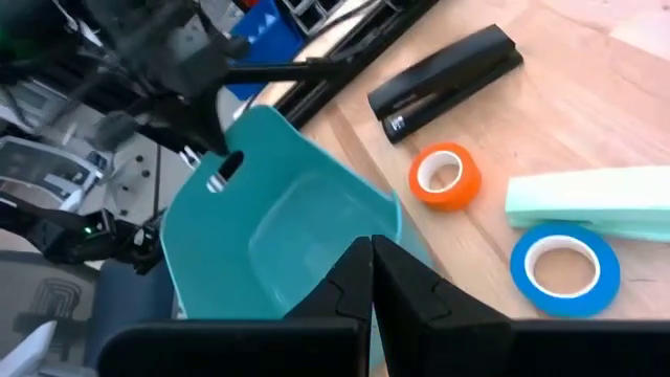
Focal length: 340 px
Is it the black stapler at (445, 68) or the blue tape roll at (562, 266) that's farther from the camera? The black stapler.
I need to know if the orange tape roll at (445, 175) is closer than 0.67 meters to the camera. Yep.
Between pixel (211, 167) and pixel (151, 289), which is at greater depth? Pixel (151, 289).
